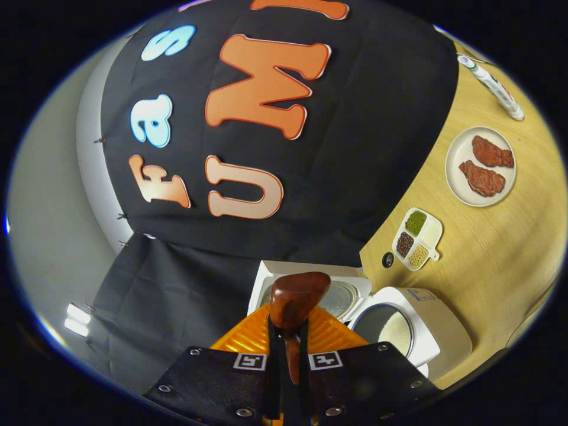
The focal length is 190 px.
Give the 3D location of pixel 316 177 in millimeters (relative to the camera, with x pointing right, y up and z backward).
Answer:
(114, 142, -646)

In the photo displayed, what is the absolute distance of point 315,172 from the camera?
2.076ft

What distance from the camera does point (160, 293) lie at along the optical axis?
77.2 cm

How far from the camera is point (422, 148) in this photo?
0.48 m

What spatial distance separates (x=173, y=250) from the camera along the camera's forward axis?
1.01 m

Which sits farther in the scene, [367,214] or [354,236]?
[354,236]

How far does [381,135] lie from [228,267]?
1.04 meters

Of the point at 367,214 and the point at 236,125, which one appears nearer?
the point at 236,125

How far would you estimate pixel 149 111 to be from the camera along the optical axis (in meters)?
0.47

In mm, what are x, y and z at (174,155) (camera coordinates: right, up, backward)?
(-420, 255, -614)

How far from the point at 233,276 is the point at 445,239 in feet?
3.31

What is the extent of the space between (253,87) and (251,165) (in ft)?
1.01

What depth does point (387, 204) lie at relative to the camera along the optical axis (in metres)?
0.70

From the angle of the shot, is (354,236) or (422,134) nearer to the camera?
(422,134)

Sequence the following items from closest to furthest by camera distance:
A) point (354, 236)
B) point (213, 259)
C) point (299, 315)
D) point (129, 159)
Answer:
point (299, 315) → point (129, 159) → point (354, 236) → point (213, 259)

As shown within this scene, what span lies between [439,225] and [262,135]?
1.923 feet

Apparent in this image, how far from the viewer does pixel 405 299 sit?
242 millimetres

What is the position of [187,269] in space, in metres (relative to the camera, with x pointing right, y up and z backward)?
(-0.559, -0.366, -0.949)

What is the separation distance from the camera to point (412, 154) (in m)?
0.51

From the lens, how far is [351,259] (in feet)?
3.29

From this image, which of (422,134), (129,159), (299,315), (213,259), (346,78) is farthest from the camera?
(213,259)

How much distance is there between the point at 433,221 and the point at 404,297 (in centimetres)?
27.8

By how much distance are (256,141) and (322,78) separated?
0.31 m
